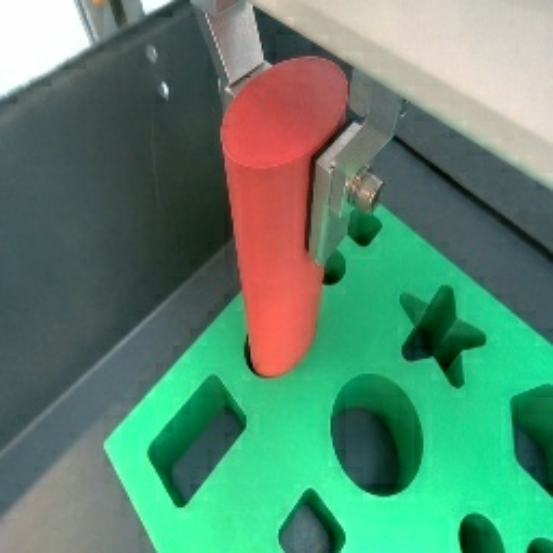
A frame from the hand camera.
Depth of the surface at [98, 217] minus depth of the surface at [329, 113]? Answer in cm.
11.7

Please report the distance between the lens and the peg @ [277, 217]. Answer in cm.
11.6

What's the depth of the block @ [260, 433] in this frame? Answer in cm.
19.4

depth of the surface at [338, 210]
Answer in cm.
10.9

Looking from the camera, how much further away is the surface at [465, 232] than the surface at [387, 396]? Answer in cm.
9.5

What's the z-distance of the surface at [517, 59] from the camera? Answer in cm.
6.0

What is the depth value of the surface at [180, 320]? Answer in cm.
28.1

